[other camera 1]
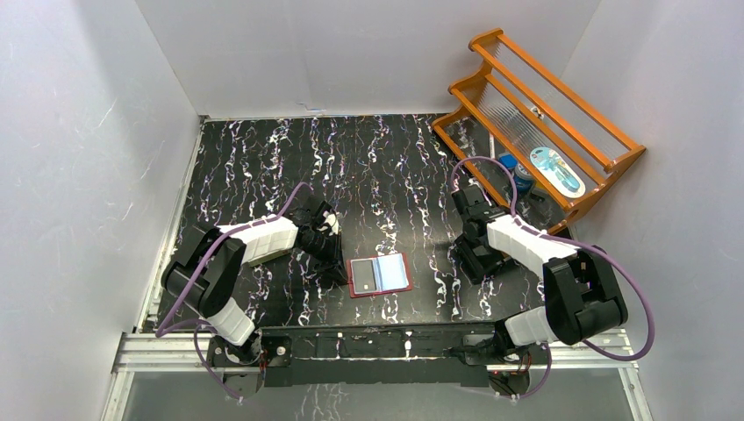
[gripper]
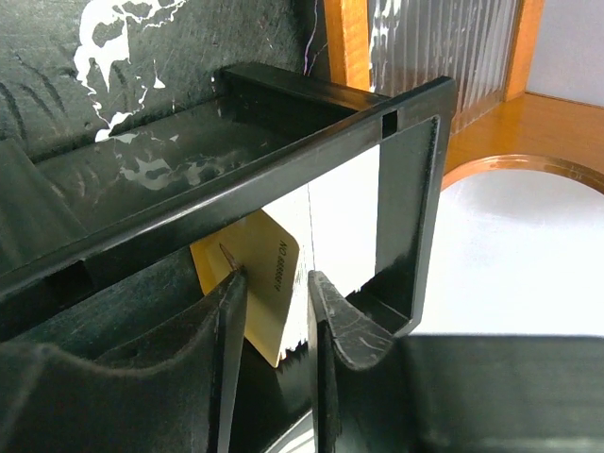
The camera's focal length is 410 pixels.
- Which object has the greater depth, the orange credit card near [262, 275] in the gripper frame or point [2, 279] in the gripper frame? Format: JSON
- {"value": "orange credit card near [262, 275] in the gripper frame"}
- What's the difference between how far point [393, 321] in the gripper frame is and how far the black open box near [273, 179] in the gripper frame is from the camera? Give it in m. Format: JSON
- {"value_m": 0.103}
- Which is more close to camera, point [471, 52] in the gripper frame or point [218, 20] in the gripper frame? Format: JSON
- {"value": "point [218, 20] in the gripper frame"}
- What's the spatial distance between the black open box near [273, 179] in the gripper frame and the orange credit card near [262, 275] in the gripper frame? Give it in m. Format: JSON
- {"value_m": 0.056}
